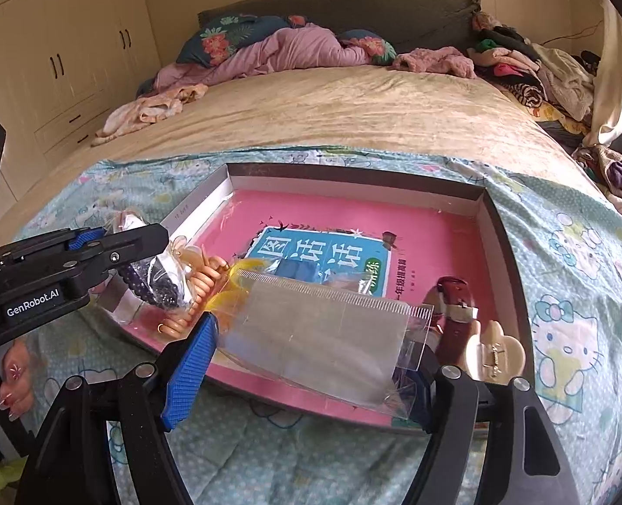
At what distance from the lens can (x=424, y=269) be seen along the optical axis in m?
0.205

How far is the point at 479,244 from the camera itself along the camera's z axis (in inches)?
8.66

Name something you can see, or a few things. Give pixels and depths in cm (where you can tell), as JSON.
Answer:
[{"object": "dark red watch strap", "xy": [456, 312], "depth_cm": 10.1}, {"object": "orange spiral hair tie", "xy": [199, 299]}, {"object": "wardrobe", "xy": [60, 64]}, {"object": "wide clear zip bag", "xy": [321, 334]}, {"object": "cartoon-cat cloth", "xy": [561, 312]}]

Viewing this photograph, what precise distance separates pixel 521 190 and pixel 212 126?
0.617 metres

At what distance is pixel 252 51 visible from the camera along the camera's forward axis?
107.5cm

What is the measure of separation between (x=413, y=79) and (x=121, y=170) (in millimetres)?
1014

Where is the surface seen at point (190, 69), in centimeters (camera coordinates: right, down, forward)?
(-60.9, -95.4, 104.1)

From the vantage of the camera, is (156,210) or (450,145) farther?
(450,145)

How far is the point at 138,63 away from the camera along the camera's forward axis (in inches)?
66.66

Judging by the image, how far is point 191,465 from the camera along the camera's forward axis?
11.6 cm

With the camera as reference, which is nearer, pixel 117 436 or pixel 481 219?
pixel 117 436

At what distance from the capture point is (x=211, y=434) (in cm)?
13.2

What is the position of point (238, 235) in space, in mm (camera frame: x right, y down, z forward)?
(-71, -17, 257)

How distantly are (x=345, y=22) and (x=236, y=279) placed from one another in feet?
6.230

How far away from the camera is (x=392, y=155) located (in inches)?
13.70

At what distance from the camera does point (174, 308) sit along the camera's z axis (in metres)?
0.168

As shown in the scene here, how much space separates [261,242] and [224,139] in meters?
0.320

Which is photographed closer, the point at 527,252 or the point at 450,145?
the point at 527,252
